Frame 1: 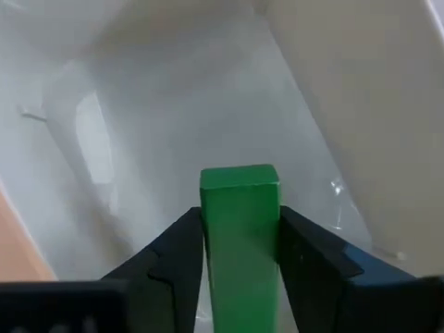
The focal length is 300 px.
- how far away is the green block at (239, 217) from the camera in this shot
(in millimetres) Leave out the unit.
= 95
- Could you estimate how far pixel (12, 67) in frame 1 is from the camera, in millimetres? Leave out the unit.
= 142
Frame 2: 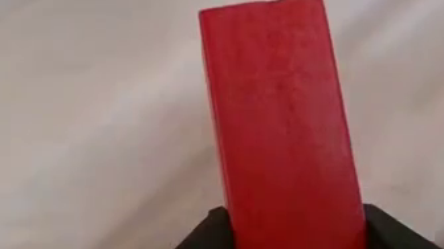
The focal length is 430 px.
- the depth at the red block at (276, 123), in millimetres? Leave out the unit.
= 97
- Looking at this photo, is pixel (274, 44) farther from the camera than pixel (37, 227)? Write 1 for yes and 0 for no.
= 0
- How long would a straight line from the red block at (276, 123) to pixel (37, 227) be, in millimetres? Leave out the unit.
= 97
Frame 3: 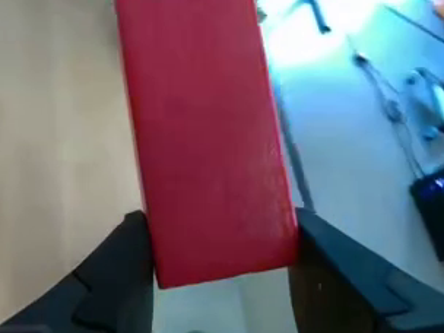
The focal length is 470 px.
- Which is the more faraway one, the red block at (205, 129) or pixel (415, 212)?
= pixel (415, 212)
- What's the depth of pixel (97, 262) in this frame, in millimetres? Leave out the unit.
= 78
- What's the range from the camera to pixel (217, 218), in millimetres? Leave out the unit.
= 95
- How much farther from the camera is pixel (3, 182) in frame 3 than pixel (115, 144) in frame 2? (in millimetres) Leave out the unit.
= 181
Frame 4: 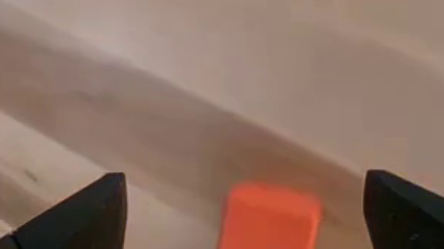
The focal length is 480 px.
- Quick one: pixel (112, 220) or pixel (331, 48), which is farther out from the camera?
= pixel (331, 48)
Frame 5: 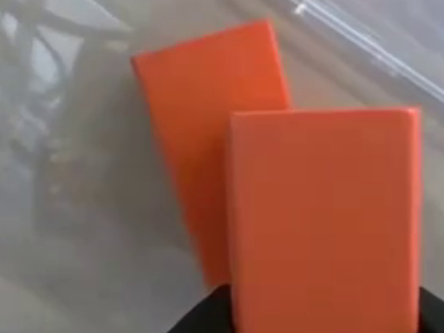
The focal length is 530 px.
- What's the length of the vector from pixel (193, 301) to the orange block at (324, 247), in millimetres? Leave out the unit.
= 75
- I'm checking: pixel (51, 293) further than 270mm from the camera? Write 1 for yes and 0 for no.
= 0
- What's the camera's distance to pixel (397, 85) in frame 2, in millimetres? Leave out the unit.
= 186
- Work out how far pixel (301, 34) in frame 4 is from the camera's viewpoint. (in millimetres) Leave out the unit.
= 174
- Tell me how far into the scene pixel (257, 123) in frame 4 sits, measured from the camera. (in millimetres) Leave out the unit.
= 180
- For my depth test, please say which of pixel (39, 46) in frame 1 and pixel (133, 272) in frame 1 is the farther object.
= pixel (39, 46) in frame 1
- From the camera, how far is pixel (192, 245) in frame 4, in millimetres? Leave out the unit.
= 188
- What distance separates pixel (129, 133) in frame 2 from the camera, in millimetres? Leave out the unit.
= 159
